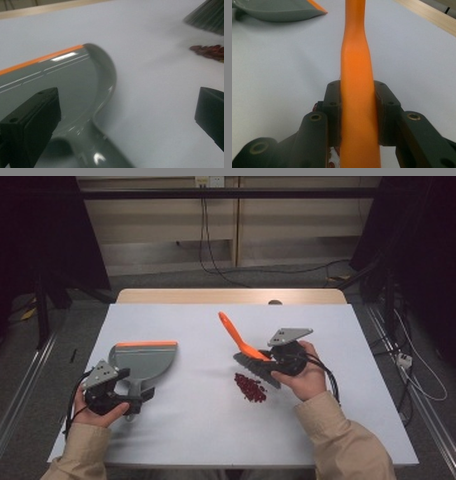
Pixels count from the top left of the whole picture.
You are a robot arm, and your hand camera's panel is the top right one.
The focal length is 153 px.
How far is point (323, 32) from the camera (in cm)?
27.6
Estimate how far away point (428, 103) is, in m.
0.199
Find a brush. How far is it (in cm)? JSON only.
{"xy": [357, 101], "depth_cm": 8.8}
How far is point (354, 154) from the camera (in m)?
0.076
